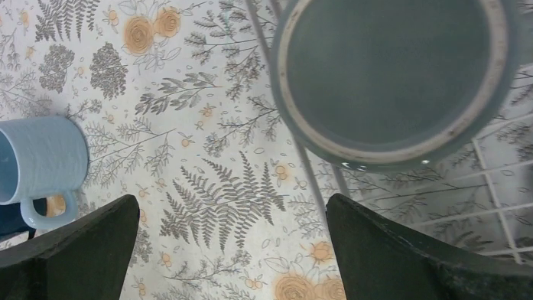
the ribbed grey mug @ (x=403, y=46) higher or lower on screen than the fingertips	higher
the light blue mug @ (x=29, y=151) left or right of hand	left
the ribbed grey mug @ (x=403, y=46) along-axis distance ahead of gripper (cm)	5
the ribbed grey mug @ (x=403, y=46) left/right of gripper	right
